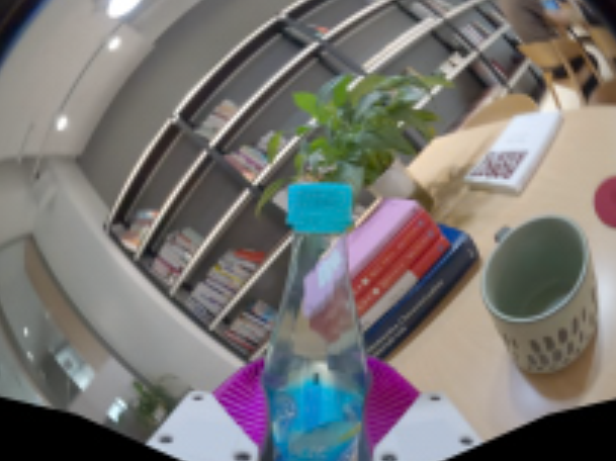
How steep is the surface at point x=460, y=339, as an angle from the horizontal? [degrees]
0°
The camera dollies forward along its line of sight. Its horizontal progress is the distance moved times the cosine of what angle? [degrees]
6°
